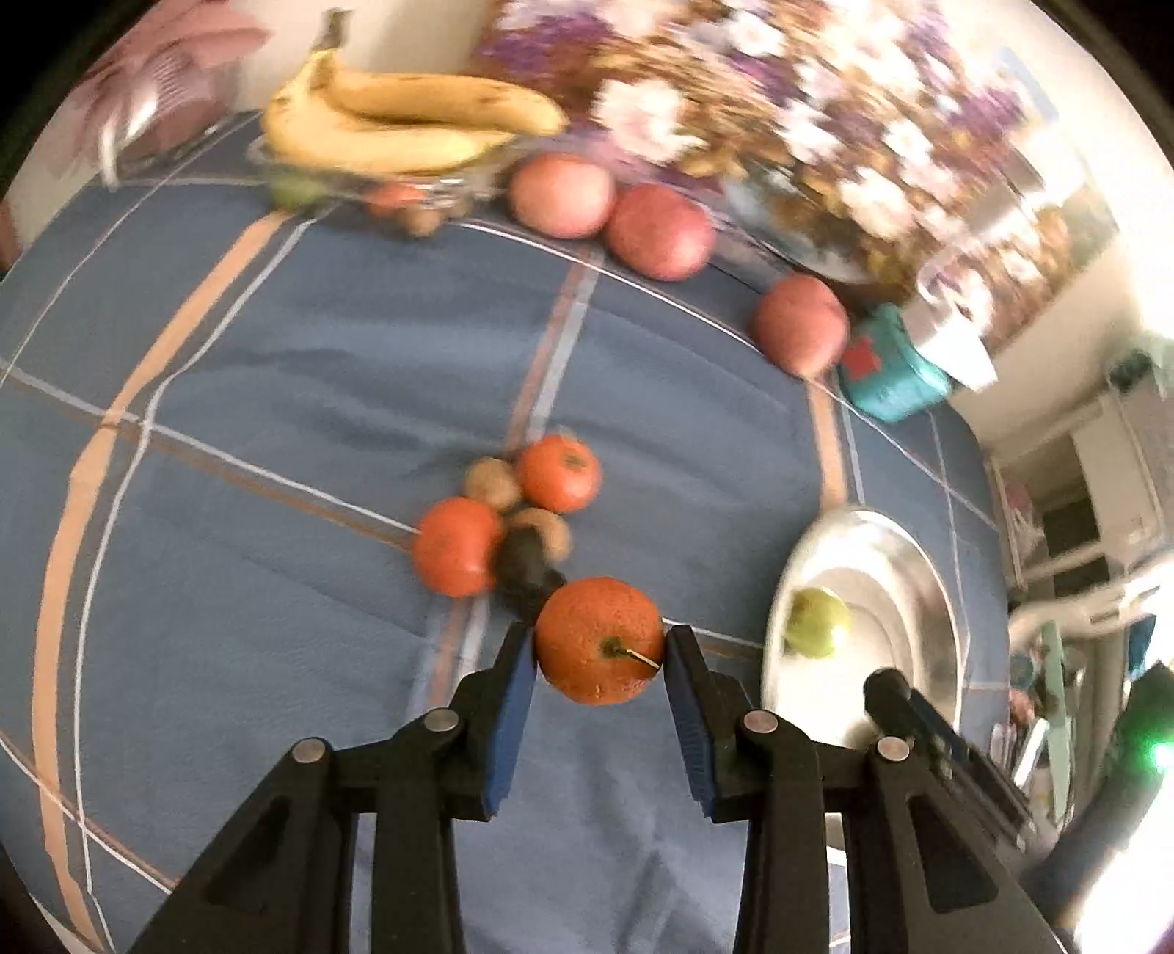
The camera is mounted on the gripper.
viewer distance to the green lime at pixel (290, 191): 19.2 cm
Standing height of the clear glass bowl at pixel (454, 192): 5.2 cm
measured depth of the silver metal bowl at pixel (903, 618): 28.6 cm
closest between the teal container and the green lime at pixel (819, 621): The green lime
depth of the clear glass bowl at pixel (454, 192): 20.4 cm
